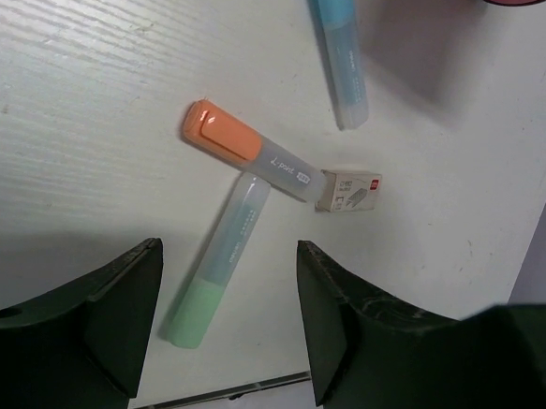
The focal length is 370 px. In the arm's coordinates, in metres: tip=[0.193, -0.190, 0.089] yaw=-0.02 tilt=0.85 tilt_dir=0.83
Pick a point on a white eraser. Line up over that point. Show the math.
White eraser: at (351, 191)
Spot straight below the gripper: (151, 204)
Gap right in the picture ≈ 0.152 m
Gap up in the picture ≈ -0.010 m (measured parallel to the ground, though from here the point appears above the landing spot)
Picture right, in the arm's axes = (cos(yaw), sin(yaw)) = (cos(-0.02), sin(-0.02)) = (1.000, -0.020)
Picture up, in the arm's axes = (-sin(yaw), cos(yaw)) = (0.020, 1.000)
Move = gap right × picture right + gap up × picture up = 0.152 × (1.000, -0.020) + (-0.010) × (0.020, 1.000) = (0.152, -0.013) m
New position = tip + move = (0.193, -0.190) + (0.152, -0.013) = (0.345, -0.203) m
Distance to move = √(0.152² + (-0.013)²) = 0.153 m
Lined up before the move (within 0.02 m)? 0.153 ≥ 0.02, so no
